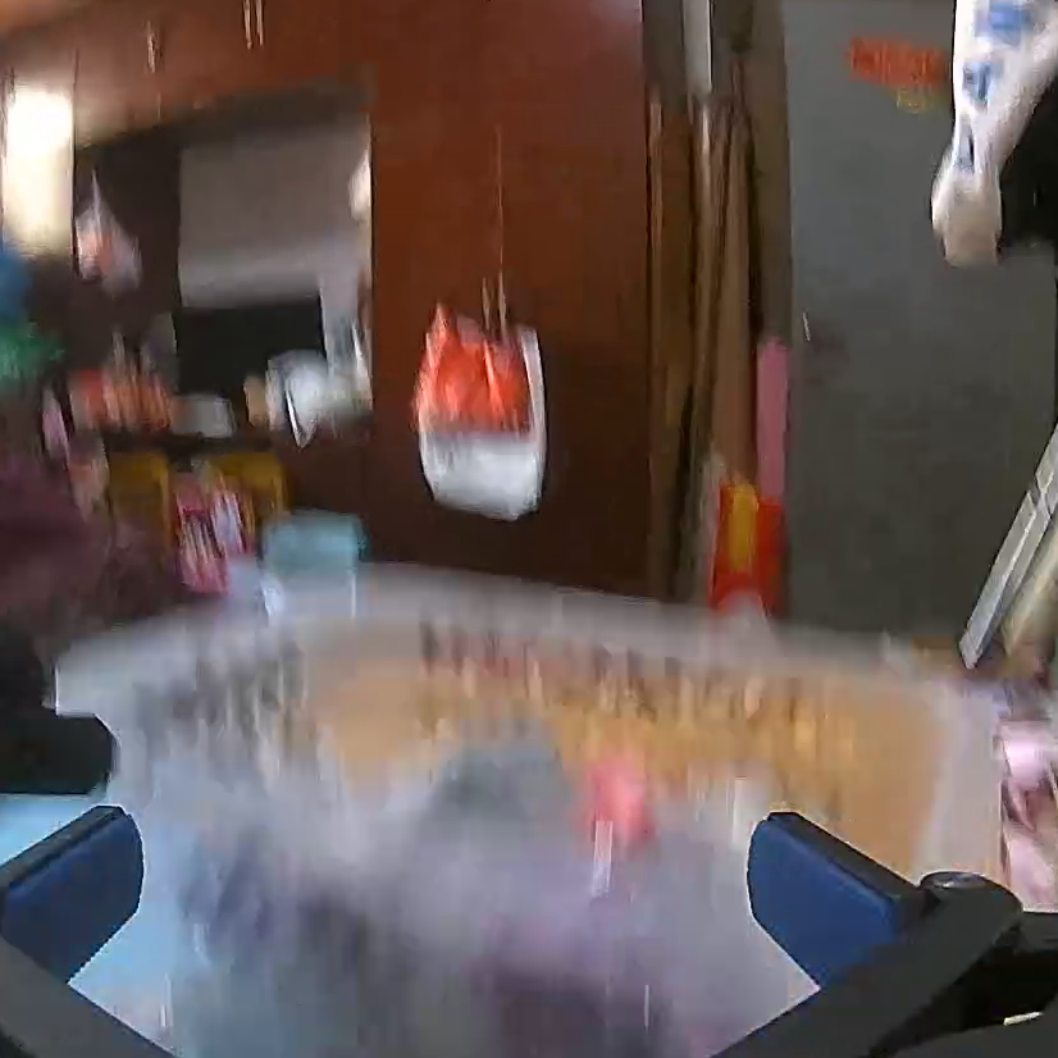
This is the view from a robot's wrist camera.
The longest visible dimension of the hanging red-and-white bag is 49 centimeters.
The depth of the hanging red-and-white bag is 238 centimeters.
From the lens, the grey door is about 225 centimeters away.
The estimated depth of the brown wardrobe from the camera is 228 centimeters.
